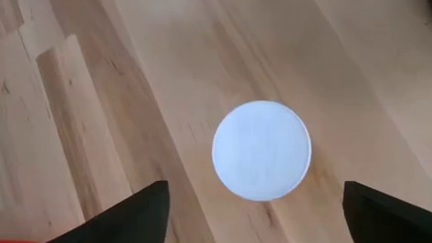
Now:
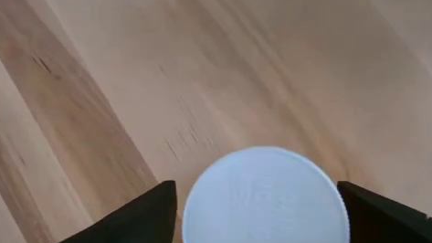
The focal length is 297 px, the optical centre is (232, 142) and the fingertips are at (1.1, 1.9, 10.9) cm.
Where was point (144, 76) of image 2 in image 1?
[181, 77]
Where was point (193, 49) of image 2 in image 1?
[216, 62]
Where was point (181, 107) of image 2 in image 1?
[203, 102]
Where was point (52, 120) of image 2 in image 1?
[112, 102]
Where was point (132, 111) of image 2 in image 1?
[169, 101]
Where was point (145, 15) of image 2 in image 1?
[187, 33]
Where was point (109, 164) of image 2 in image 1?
[146, 137]
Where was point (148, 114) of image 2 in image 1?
[179, 104]
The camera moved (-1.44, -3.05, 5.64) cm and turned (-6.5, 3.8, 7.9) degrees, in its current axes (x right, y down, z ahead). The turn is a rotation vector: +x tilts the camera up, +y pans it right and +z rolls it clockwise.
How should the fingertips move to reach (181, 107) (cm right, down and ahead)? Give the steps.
Match in image 1: (203, 102)
Lens distortion: small
With the camera's turn undone = (203, 102) rotated by (6.5, -3.8, -7.9) degrees = (174, 72)
Shift in y = 72 - 107 = -35 px
Pixels from centre = 72 - 142 = -70 px
Depth = (focal length * move down - pixels from centre * move ahead) / shift = (297 * (-3.05) - (-70) * 5.64) / (-35) = (-905.85 - (-394.8)) / (-35) = -511.05 / (-35) = 14.6 cm
Right of the camera = (x - centre x) * depth / focal length = (181 - 232) * 14.6 / 297 = -2.5 cm
Down from the camera = (y - centre y) * depth / focal length = (107 - 142) * 14.6 / 297 = -1.7 cm
Offset = (right, down, depth) - fingertips = (-2.5, -1.7, 14.6) - (1.1, 1.9, 10.9) = (-3.6, -3.6, 3.7) cm
Between the fingers? no
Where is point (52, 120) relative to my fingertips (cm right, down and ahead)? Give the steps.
Match in image 1: (112, 102)
Lens distortion: small
With the camera's turn undone = (112, 102) rotated by (6.5, -3.8, -7.9) degrees = (79, 85)
Shift in y = 85 - 120 = -35 px
Pixels from centre = 85 - 142 = -57 px
Depth = (focal length * move down - pixels from centre * move ahead) / shift = (297 * (-3.05) - (-57) * 5.64) / (-35) = (-905.85 - (-321.48)) / (-35) = -584.37 / (-35) = 16.7 cm
Right of the camera = (x - centre x) * depth / focal length = (52 - 232) * 16.7 / 297 = -10.1 cm
Down from the camera = (y - centre y) * depth / focal length = (120 - 142) * 16.7 / 297 = -1.2 cm
Offset = (right, down, depth) - fingertips = (-10.1, -1.2, 16.7) - (1.1, 1.9, 10.9) = (-11.2, -3.1, 5.8) cm
Between the fingers? no
